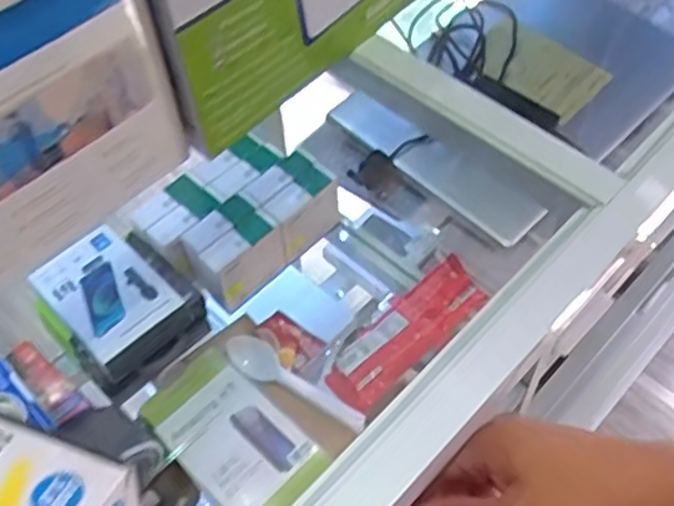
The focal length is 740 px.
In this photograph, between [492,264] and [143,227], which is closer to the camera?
[143,227]

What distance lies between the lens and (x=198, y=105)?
45.4 cm

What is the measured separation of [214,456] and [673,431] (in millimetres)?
1179

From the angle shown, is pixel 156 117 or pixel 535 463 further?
pixel 156 117

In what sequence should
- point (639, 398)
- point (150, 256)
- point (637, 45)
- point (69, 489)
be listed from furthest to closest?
point (639, 398), point (637, 45), point (150, 256), point (69, 489)

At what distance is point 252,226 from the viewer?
0.68 meters

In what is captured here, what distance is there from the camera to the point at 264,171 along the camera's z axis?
710 millimetres

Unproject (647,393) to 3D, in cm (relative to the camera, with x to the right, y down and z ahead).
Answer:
(63.7, 28.8, 150.3)

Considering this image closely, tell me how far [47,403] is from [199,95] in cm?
34.7

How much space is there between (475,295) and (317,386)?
170 millimetres

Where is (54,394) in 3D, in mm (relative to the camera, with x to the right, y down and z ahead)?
(-248, 124, 660)

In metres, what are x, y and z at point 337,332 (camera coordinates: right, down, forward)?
(0.000, 0.092, 0.866)

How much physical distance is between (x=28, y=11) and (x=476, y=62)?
1.739 feet

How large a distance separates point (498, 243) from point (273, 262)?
221mm

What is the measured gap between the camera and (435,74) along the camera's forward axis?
1.707 ft

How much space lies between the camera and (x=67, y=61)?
0.38m

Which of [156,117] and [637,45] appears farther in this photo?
[637,45]

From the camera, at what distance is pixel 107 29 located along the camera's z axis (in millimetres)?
388

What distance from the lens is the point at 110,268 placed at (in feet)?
2.12

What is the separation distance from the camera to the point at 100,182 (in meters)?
0.45

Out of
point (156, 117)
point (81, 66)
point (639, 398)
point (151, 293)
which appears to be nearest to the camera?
point (81, 66)

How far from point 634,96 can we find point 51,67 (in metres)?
0.76

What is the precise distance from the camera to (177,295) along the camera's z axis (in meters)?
0.63
